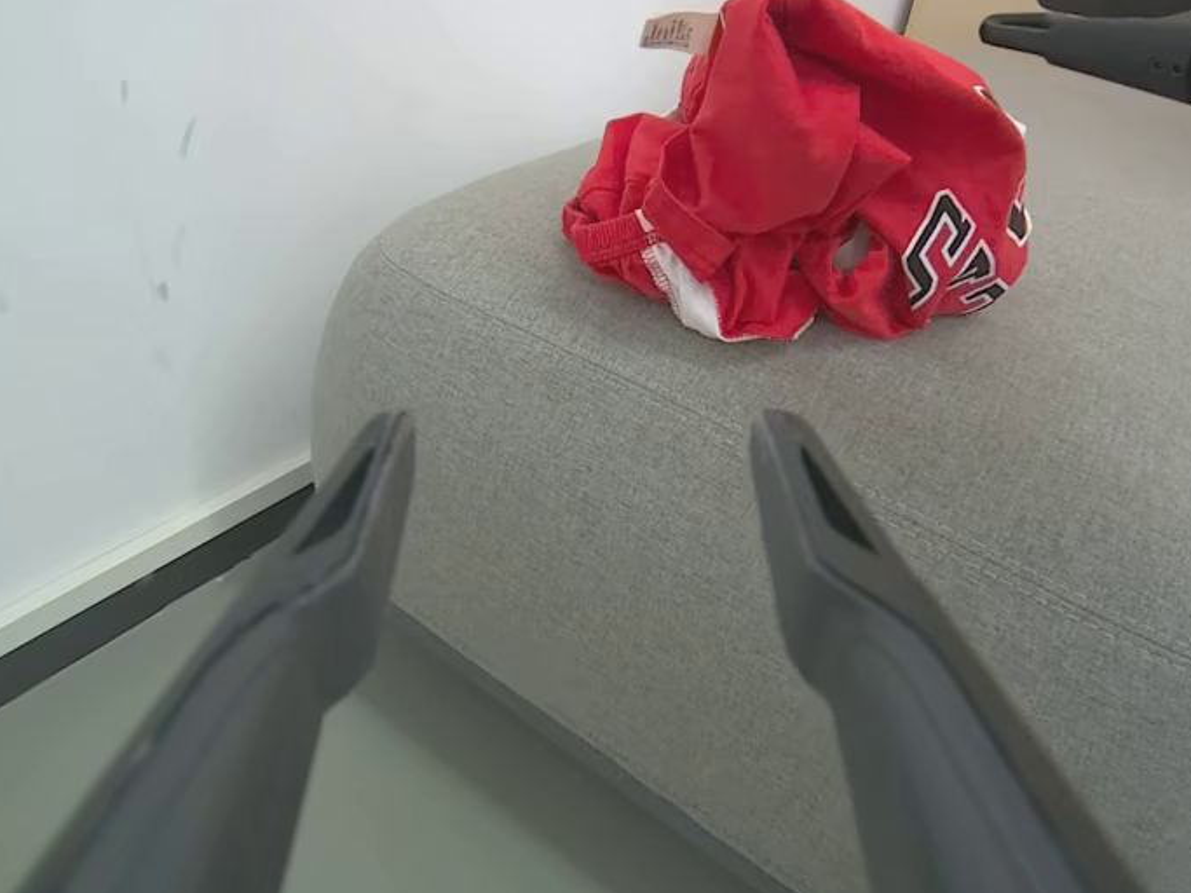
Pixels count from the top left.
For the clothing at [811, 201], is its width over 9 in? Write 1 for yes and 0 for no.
0
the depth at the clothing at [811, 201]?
0.361 m from the camera.
